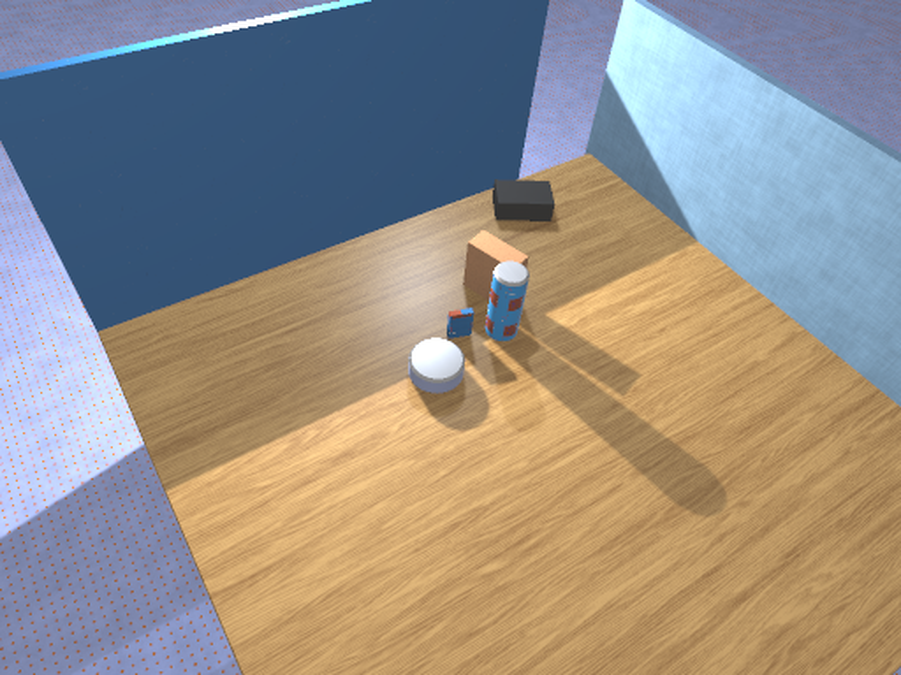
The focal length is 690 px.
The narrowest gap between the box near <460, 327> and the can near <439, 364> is 2.7 cm.
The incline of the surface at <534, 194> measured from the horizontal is 1 deg.
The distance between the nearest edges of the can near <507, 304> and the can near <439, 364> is 7.0 cm.
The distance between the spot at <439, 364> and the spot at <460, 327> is 9.1 cm.
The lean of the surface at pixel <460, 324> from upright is 1 deg.
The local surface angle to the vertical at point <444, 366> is 89 deg.
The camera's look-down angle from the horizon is 50 deg.
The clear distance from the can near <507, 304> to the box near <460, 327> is 2.4 cm.
